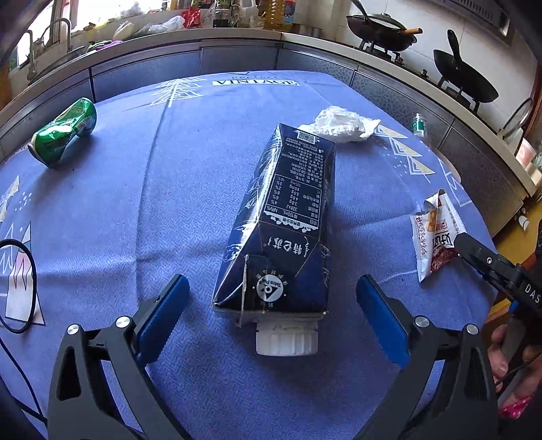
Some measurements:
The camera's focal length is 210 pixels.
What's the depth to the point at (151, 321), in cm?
Estimated at 6.6 centimeters.
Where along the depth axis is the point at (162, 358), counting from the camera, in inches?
Around 3.3 inches.
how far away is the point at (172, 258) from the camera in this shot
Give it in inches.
About 4.7 inches.
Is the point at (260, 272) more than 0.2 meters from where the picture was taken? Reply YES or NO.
NO
